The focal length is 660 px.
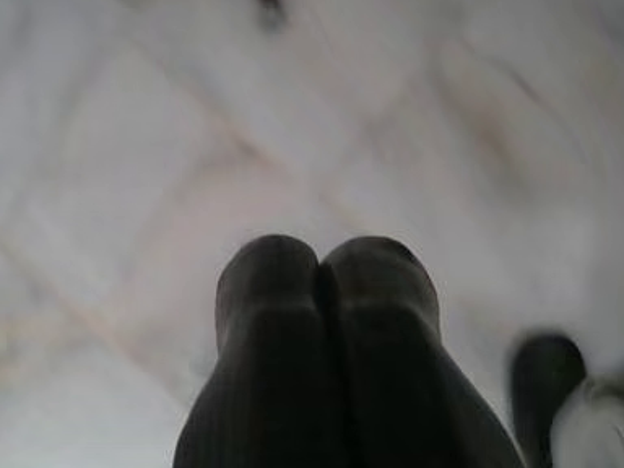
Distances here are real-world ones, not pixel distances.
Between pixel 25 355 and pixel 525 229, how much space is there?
50.1 centimetres

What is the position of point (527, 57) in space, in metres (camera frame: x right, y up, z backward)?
(0.195, 0.161, -0.625)

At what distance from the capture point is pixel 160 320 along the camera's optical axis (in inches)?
25.37

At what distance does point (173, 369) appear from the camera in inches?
25.22

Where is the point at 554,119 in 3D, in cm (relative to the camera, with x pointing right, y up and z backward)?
(21.8, 10.3, -61.9)

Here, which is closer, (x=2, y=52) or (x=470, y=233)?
(x=470, y=233)

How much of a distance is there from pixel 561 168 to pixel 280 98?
0.27m

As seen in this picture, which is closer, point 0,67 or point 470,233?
point 470,233

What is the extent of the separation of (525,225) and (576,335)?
0.353 feet

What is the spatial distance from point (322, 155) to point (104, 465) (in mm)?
370

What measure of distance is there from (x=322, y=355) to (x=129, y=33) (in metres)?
0.66

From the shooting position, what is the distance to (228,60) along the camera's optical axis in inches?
25.59

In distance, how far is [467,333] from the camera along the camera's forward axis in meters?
0.62

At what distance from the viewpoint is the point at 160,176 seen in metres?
0.65

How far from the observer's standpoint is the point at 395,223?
62.6 centimetres

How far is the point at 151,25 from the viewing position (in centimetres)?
66.4

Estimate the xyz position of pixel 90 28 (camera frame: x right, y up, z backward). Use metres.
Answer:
(-0.228, 0.211, -0.676)

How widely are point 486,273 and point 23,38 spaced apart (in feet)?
1.73

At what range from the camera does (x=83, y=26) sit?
0.68m

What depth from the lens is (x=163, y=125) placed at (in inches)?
25.74
